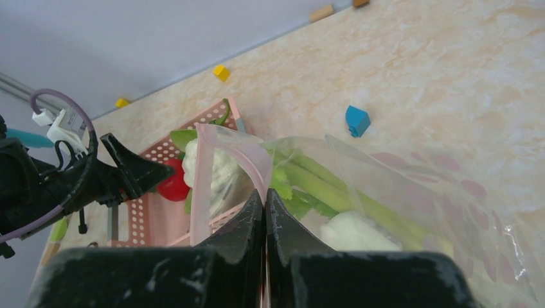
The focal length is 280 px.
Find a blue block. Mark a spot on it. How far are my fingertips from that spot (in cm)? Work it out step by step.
Where the fingertips would meet: pixel (265, 194), depth ≈ 14.9 cm
Blue block: pixel (358, 120), depth ≈ 40.5 cm
Ahead = object depth - fingertip depth = 40.5 - 14.9 = 25.6 cm
Right of the fingertips ≈ 12.9 cm
Down from the fingertips ≈ -7.3 cm
Total distance = √(ahead² + right² + down²) = √(25.6² + 12.9² + (-7.3)²) = 29.6 cm
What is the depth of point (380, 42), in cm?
48.5
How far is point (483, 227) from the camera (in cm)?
30.8
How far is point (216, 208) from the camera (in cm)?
39.4
